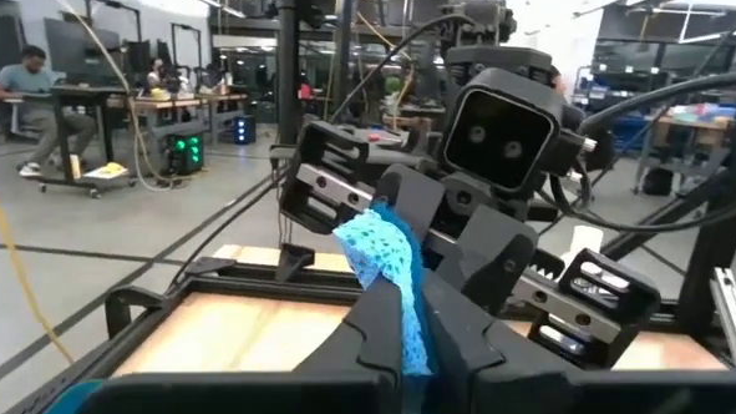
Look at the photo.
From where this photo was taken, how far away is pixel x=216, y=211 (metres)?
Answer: 3.367
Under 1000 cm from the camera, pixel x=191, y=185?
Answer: yes
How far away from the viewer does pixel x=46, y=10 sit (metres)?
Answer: 4.156
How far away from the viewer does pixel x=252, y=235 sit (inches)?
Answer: 115.7
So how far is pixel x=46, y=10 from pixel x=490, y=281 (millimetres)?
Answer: 5638
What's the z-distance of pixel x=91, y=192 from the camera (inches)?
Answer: 139.3
